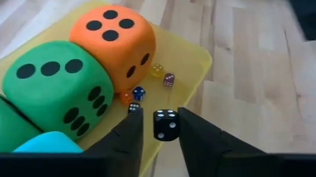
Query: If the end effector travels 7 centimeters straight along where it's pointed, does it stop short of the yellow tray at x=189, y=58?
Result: yes
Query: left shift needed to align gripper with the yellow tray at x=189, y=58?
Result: no
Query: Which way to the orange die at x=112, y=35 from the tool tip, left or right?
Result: left
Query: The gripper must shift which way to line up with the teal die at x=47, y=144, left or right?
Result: left
